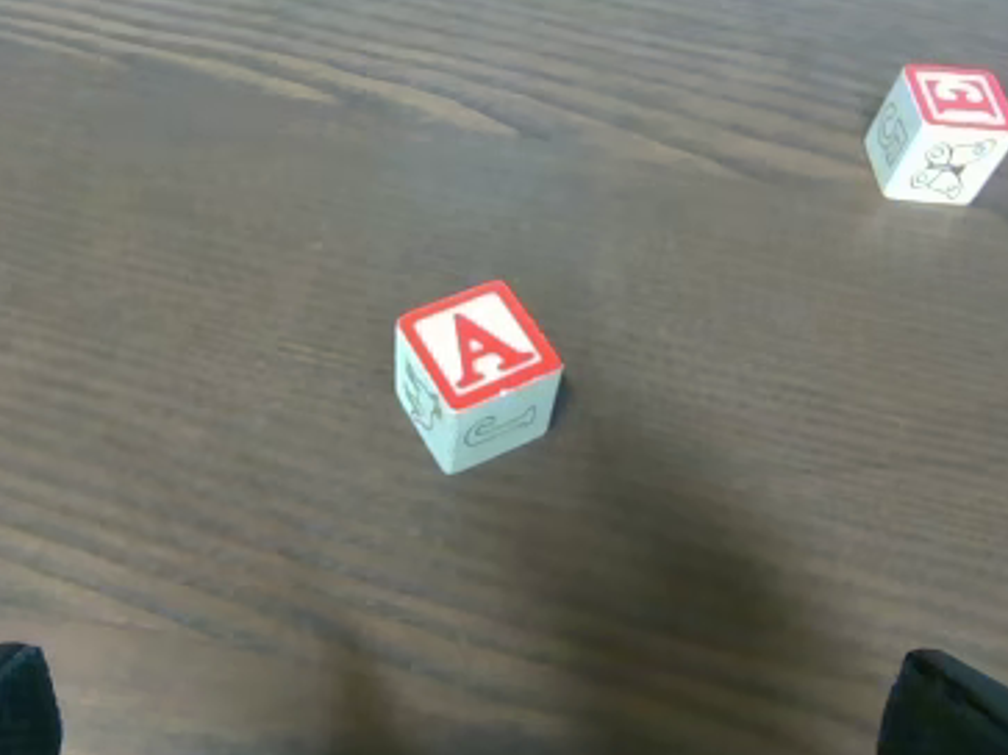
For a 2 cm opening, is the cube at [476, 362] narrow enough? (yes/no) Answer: No
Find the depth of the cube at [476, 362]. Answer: About 0.206 m
